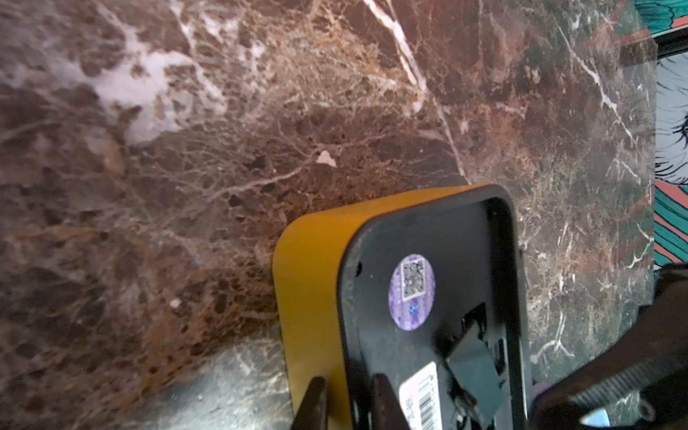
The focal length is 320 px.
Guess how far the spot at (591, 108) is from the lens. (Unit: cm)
32.7
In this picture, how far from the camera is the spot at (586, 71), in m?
0.316
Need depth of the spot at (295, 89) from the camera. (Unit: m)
0.120
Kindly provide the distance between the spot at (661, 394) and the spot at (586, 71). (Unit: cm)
30.7
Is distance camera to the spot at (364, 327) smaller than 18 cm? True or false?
True
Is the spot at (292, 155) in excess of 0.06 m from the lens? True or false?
True
